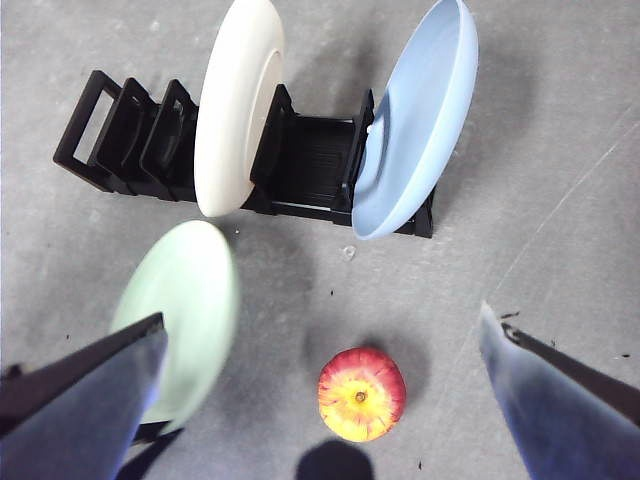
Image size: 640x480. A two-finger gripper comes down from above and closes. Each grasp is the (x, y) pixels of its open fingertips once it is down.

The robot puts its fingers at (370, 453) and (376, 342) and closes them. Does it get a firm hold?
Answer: Yes

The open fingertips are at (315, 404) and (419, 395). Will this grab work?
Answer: Yes

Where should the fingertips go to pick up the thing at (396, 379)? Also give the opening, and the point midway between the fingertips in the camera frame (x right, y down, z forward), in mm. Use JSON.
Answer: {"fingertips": [[363, 455], [368, 338]], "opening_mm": 89, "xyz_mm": [31, 127, 367]}

